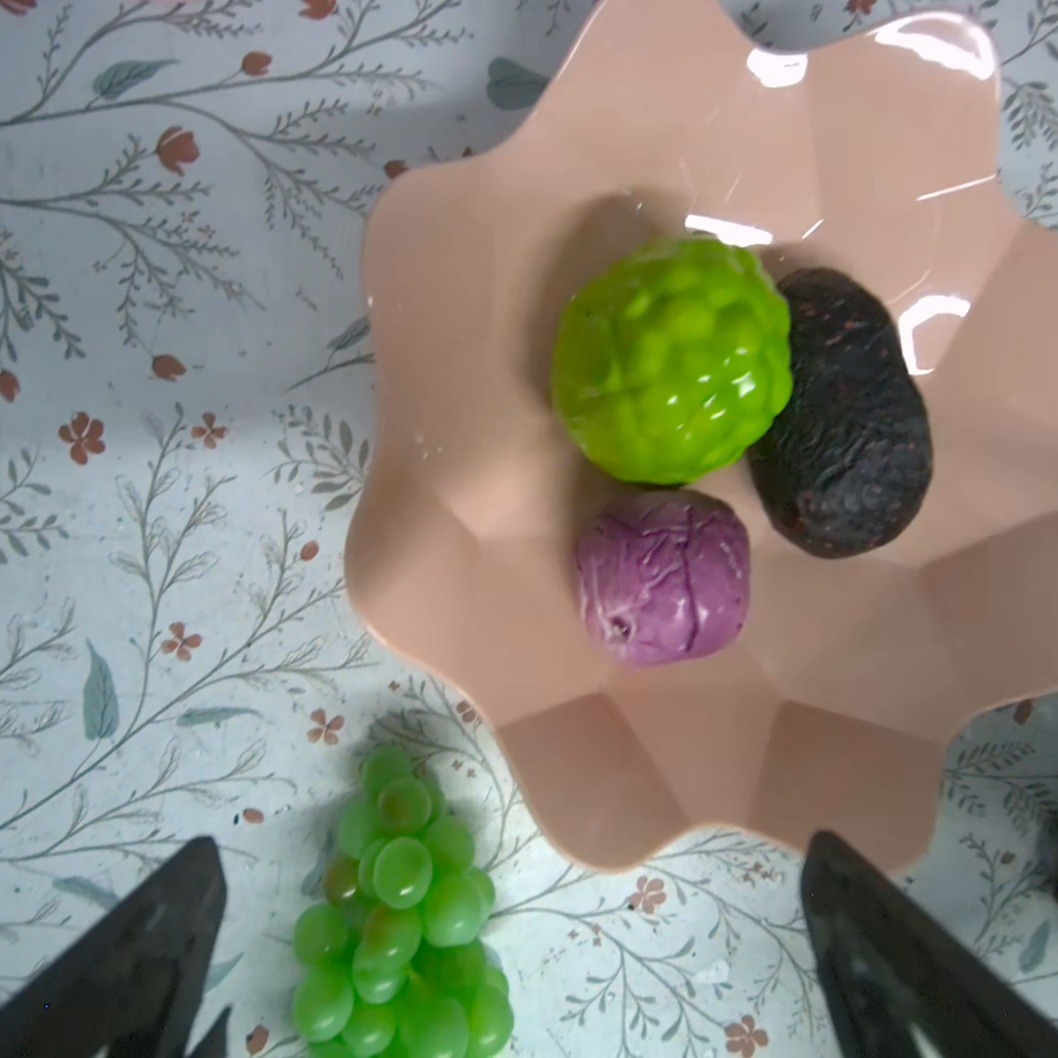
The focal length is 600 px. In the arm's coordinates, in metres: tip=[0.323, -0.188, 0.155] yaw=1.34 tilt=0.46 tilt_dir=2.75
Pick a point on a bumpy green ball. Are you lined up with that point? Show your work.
Bumpy green ball: pixel (670, 372)
Where the gripper would land: (479, 701)
Error right in the image: about 0.051 m
Error up in the image: about 0.090 m
Image right, in the arm's axes = (cos(yaw), sin(yaw)) = (cos(1.34), sin(1.34)) = (0.229, 0.973)
Image up, in the arm's axes = (-sin(yaw), cos(yaw)) = (-0.973, 0.229)
Move = error right * image right + error up * image up = 0.051 * (0.229, 0.973) + 0.090 * (-0.973, 0.229) = (-0.076, 0.070) m
New position = tip + move = (0.323, -0.188) + (-0.076, 0.070) = (0.247, -0.118) m
Distance to move = sqrt((-0.076)^2 + 0.070^2) = 0.103 m
Lined up (within 0.02 m)? 0.103 >= 0.02, so no
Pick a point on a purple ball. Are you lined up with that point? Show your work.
Purple ball: pixel (664, 553)
Where the gripper would land: (479, 701)
Error right in the image: about 0.053 m
Error up in the image: about 0.043 m
Image right, in the arm's axes = (cos(yaw), sin(yaw)) = (cos(1.34), sin(1.34)) = (0.229, 0.973)
Image up, in the arm's axes = (-sin(yaw), cos(yaw)) = (-0.973, 0.229)
Move = error right * image right + error up * image up = 0.053 * (0.229, 0.973) + 0.043 * (-0.973, 0.229) = (-0.030, 0.061) m
New position = tip + move = (0.323, -0.188) + (-0.030, 0.061) = (0.293, -0.127) m
Distance to move = sqrt((-0.030)^2 + 0.061^2) = 0.068 m
Lined up (within 0.02 m)? 0.068 >= 0.02, so no
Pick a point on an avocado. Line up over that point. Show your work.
Avocado: pixel (840, 460)
Where the gripper would land: (479, 701)
Error right in the image: about 0.111 m
Error up in the image: about 0.069 m
Image right, in the arm's axes = (cos(yaw), sin(yaw)) = (cos(1.34), sin(1.34)) = (0.229, 0.973)
Image up, in the arm's axes = (-sin(yaw), cos(yaw)) = (-0.973, 0.229)
Move = error right * image right + error up * image up = 0.111 * (0.229, 0.973) + 0.069 * (-0.973, 0.229) = (-0.042, 0.124) m
New position = tip + move = (0.323, -0.188) + (-0.042, 0.124) = (0.281, -0.064) m
Distance to move = sqrt((-0.042)^2 + 0.124^2) = 0.131 m
Lined up before moving (within 0.02 m)? 0.131 >= 0.02, so no
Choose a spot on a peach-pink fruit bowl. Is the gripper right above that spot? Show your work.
Peach-pink fruit bowl: pixel (823, 156)
Where the gripper would land: (479, 701)
Error right in the image: about 0.115 m
Error up in the image: about 0.166 m
Image right, in the arm's axes = (cos(yaw), sin(yaw)) = (cos(1.34), sin(1.34)) = (0.229, 0.973)
Image up, in the arm's axes = (-sin(yaw), cos(yaw)) = (-0.973, 0.229)
Move = error right * image right + error up * image up = 0.115 * (0.229, 0.973) + 0.166 * (-0.973, 0.229) = (-0.135, 0.150) m
New position = tip + move = (0.323, -0.188) + (-0.135, 0.150) = (0.188, -0.038) m
Distance to move = sqrt((-0.135)^2 + 0.150^2) = 0.202 m
Lined up (within 0.02 m)? 0.202 >= 0.02, so no
